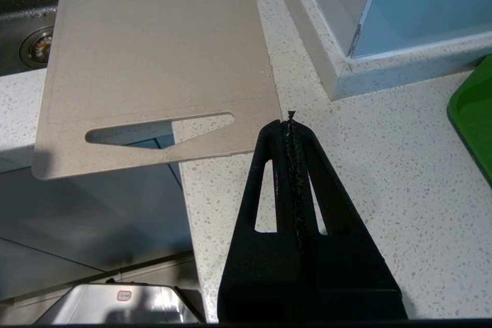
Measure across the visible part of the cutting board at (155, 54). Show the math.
True span: about 24.3 cm
Edge pixels: (48, 69), (264, 40)
Span in pixels = sqrt((264 - 48)^2 + (69 - 40)^2) = 218 px
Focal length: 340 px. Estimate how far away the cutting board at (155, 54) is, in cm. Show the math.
Distance = focal length * true span / span in pixels = 340 * 24.3 / 218 = 37.9 cm
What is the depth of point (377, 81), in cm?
33.7
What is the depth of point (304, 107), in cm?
34.0
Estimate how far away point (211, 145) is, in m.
0.322
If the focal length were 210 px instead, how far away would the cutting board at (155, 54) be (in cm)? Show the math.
Distance = focal length * true span / span in pixels = 210 * 24.3 / 218 = 23.4 cm
